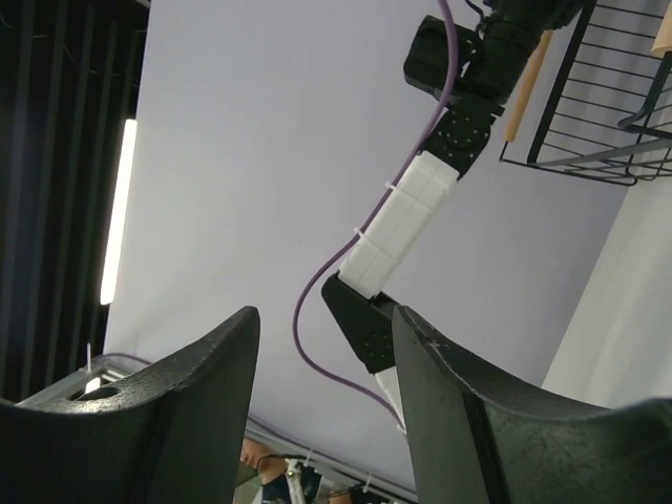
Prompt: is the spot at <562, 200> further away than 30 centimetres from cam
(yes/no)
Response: Yes.

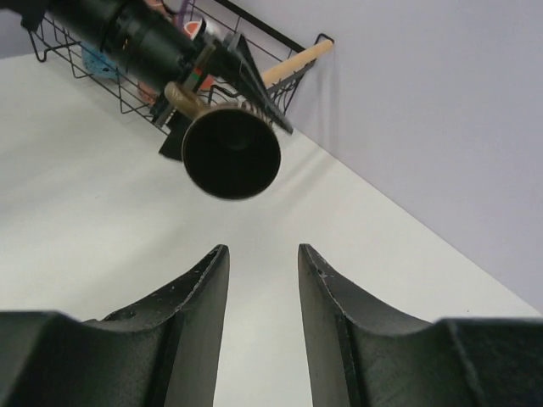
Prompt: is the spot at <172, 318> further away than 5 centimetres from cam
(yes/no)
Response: Yes.

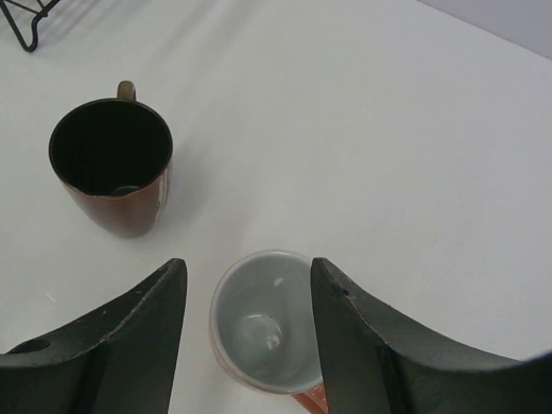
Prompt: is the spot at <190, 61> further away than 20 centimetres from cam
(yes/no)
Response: Yes.

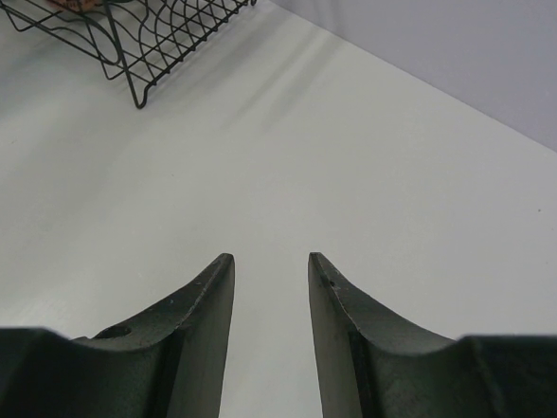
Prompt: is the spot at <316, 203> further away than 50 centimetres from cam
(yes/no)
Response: No.

